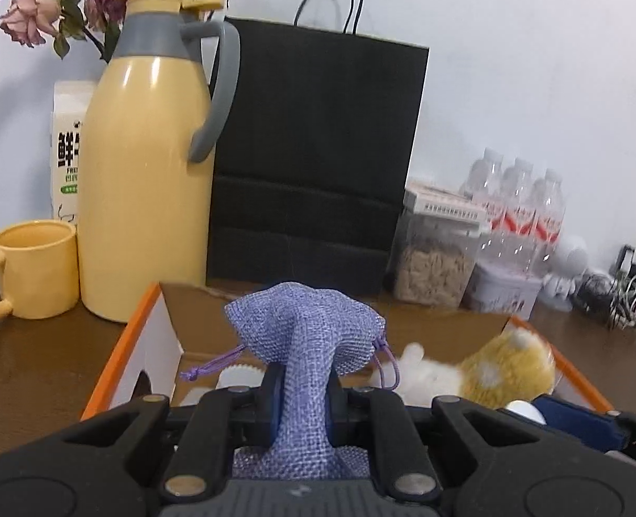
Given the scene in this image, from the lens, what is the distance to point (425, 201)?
43.2 cm

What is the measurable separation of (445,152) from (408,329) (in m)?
0.353

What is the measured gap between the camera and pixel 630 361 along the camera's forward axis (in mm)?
441

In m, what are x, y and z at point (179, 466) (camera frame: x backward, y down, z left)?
(-0.061, 0.038, 0.025)

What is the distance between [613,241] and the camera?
64.7 cm

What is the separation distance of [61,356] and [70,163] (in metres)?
0.223

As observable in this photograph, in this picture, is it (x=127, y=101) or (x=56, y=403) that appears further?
(x=127, y=101)

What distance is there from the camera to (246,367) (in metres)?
0.295

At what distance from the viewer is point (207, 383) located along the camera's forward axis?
0.948 ft

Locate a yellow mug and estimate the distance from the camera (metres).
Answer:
(35, 267), 0.298 metres

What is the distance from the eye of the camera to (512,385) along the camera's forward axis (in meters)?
0.225

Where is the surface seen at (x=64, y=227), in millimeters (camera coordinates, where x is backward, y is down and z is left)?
(-357, -36, 272)

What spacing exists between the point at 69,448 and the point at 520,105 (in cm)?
69.0

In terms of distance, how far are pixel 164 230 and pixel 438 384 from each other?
261 millimetres

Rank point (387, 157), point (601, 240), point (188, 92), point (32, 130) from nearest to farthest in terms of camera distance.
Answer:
point (188, 92) < point (387, 157) < point (32, 130) < point (601, 240)

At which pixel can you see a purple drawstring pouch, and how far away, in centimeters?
(304, 328), 13.0 centimeters

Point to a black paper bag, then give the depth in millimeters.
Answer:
(315, 160), 459 millimeters

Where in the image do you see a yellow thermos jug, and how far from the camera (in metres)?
(146, 186), 0.311 metres

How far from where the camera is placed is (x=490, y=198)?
563mm

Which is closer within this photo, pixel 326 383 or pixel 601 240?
pixel 326 383

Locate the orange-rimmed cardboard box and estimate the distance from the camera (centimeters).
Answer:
(120, 349), 19.8 centimeters

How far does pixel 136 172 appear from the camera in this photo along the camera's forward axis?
30.4 centimetres
